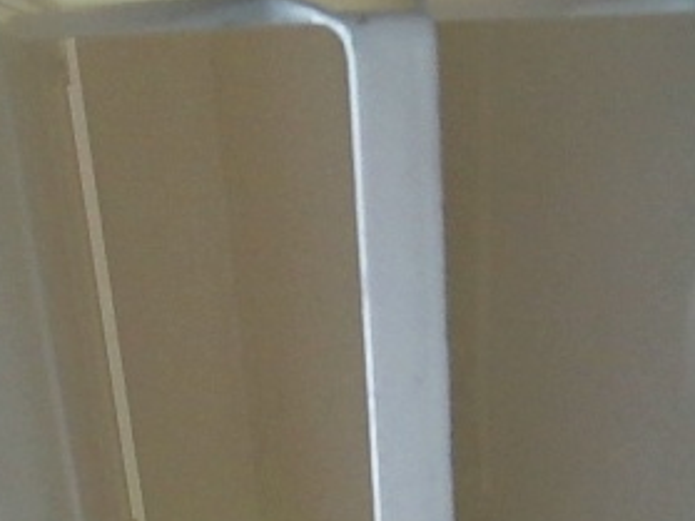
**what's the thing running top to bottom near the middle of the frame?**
It's a pale grey upright strip, like a divider or frame edge, with a bright line down its left side.

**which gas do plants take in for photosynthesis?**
carbon dioxide

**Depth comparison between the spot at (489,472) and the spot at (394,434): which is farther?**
spot at (489,472)

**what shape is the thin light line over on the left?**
It's a narrow, nearly straight line that slants to the right as it goes down.

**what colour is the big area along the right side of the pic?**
It's a dull greyish brown.

